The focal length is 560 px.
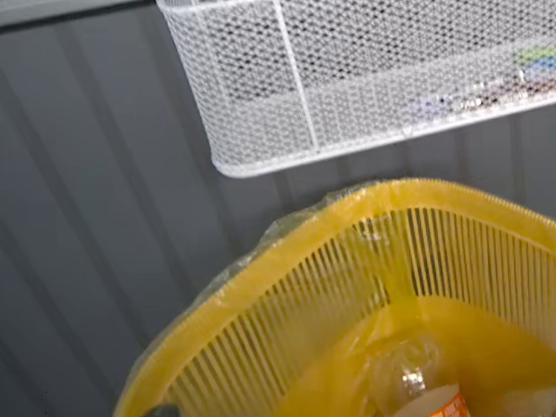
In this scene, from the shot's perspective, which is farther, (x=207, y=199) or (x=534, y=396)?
(x=207, y=199)

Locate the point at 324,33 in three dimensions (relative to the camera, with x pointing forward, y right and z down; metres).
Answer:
(0.327, 0.027, -0.095)

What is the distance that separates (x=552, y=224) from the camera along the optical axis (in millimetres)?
327

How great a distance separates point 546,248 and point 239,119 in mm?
207

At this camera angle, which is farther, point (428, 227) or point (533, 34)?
point (428, 227)

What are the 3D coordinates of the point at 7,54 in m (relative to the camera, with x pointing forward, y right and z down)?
(0.481, -0.187, -0.110)

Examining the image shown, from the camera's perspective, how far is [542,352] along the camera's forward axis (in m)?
0.390

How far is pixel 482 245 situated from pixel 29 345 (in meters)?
0.452

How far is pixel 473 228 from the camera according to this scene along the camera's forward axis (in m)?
0.387

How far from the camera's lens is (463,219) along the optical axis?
1.277 ft

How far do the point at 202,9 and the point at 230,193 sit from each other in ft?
0.795

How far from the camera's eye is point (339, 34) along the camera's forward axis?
0.327 m

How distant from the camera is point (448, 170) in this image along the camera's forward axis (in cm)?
53.5

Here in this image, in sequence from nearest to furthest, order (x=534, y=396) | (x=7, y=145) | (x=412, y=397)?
(x=534, y=396), (x=412, y=397), (x=7, y=145)

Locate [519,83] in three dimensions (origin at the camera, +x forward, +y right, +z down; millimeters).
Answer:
(349, 160, -77)

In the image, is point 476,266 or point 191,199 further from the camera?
point 191,199

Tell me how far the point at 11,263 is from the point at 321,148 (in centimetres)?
34.0

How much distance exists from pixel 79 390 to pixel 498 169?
18.49 inches

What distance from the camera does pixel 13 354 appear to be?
25.78 inches

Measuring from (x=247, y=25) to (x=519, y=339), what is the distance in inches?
11.19

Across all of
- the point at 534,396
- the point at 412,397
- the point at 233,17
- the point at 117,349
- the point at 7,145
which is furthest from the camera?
the point at 117,349

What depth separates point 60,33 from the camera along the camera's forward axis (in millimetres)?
470

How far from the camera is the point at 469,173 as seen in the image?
0.537m
